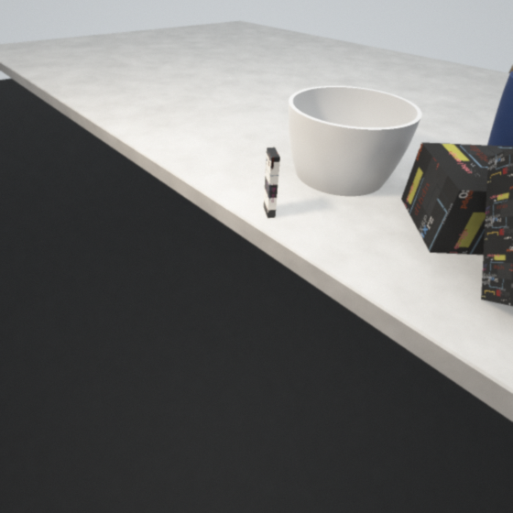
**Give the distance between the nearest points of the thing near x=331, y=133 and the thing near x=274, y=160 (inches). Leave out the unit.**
2.3

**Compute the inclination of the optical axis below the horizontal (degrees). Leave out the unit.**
41

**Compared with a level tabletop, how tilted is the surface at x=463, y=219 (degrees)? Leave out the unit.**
90

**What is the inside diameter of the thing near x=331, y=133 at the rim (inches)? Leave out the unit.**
6.1

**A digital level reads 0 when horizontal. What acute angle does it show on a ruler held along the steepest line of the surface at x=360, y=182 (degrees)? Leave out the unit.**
74

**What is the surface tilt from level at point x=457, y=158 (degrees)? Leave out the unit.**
0

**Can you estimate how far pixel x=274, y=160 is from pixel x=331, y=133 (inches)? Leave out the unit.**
3.2

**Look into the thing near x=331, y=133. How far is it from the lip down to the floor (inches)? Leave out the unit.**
3.4

